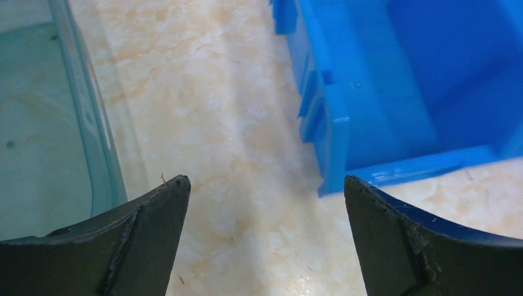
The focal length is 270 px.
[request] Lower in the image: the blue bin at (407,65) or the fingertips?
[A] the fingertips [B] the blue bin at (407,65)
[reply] A
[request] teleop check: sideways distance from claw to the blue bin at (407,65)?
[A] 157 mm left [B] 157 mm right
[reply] B
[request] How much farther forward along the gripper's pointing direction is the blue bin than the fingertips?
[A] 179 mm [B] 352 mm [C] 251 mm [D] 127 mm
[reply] A
